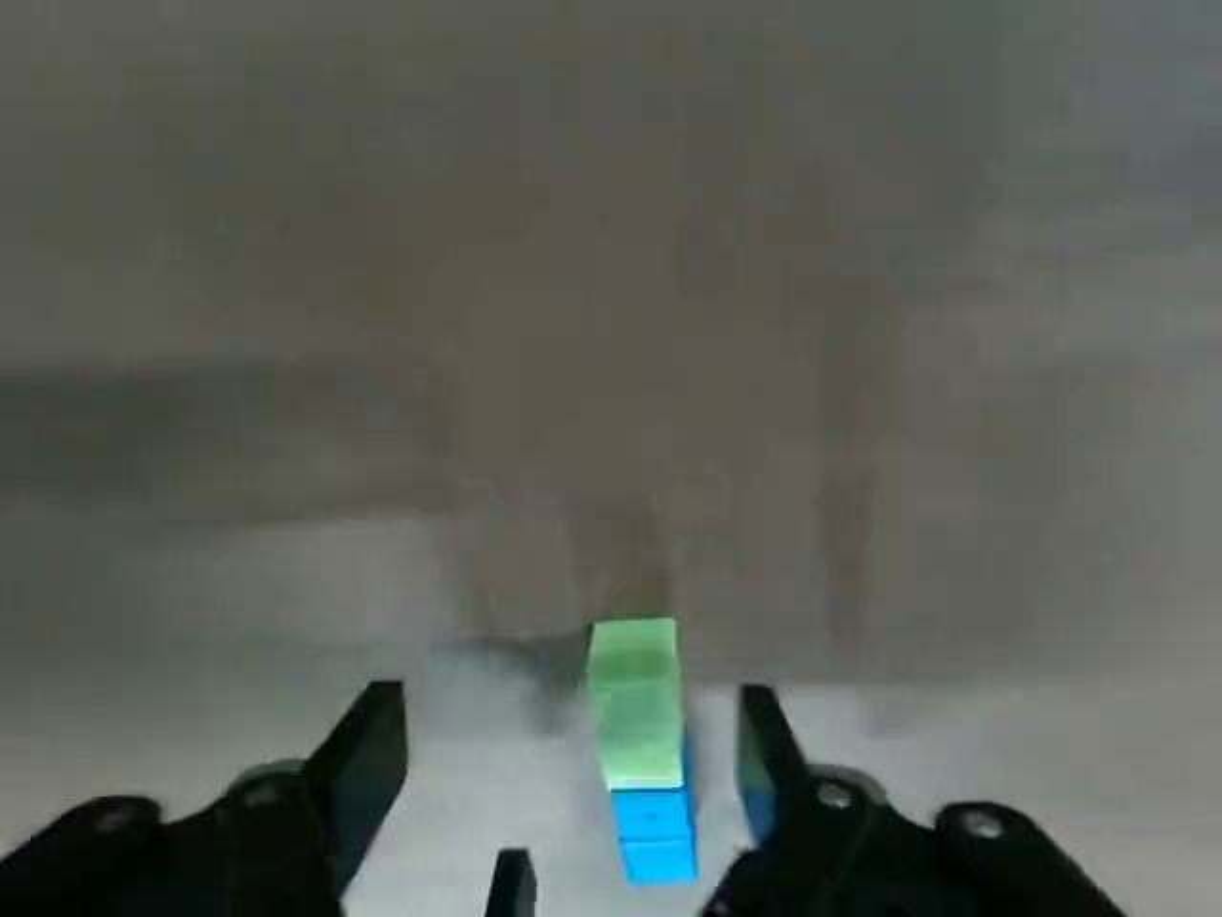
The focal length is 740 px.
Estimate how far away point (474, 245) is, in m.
0.141
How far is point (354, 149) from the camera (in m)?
0.134
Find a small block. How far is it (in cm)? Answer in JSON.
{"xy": [652, 860], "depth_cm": 18.4}
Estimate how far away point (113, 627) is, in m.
0.194
